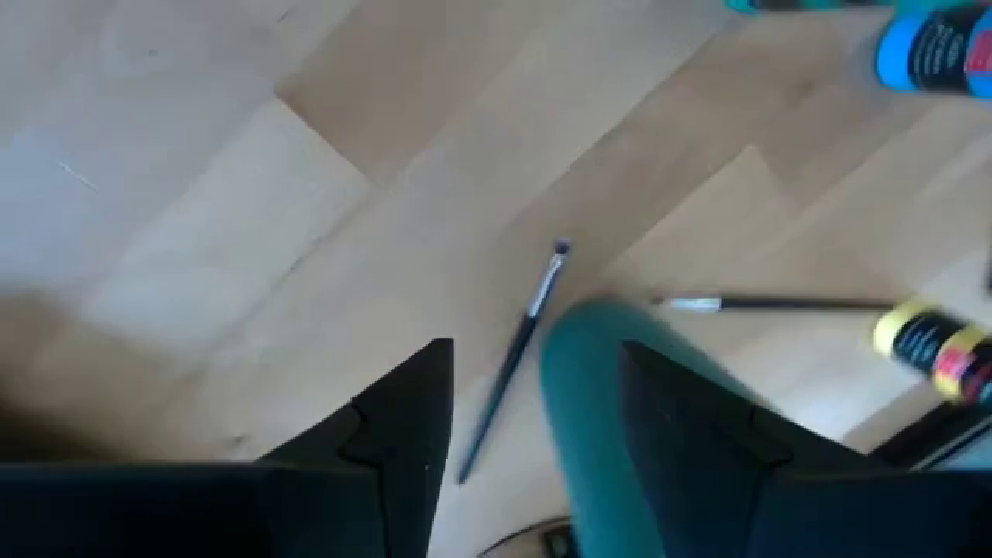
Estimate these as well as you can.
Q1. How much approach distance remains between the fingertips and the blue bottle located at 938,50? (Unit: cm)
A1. 10 cm

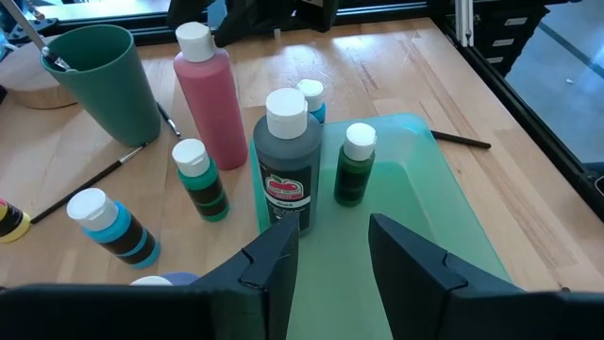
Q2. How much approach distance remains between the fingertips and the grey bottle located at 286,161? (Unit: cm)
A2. 10 cm

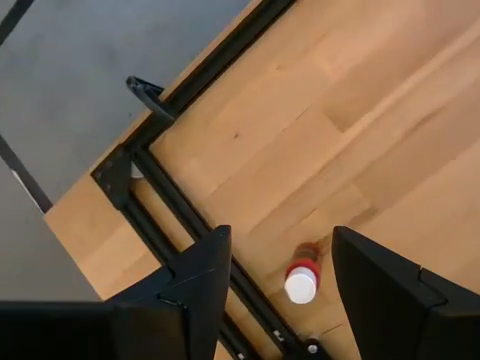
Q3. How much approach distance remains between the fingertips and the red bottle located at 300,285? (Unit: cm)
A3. 14 cm

